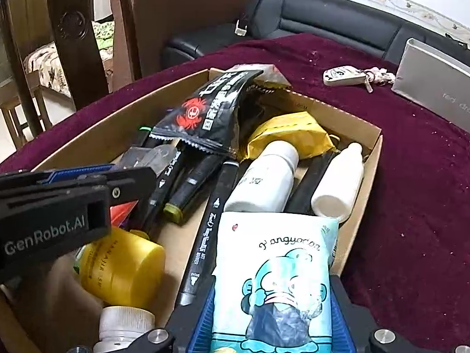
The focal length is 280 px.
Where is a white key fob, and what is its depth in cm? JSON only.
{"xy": [339, 76], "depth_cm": 38.4}
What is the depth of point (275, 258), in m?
0.108
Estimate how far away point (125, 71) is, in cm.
103.7
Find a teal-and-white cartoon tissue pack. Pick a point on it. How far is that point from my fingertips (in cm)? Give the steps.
Where the fingertips would meet: at (271, 290), depth: about 12.9 cm
Teal-and-white cartoon tissue pack: at (272, 317), depth: about 9.5 cm
Ahead = object depth - fingertip depth = 9.5 - 12.9 = -3.4 cm
Right of the fingertips: about 0.0 cm
Down from the fingertips: about 0.0 cm
Distance = sqrt(ahead^2 + right^2 + down^2) = sqrt((-3.4)^2 + 0.0^2 + 0.0^2) = 3.4 cm
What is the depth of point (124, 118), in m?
0.206
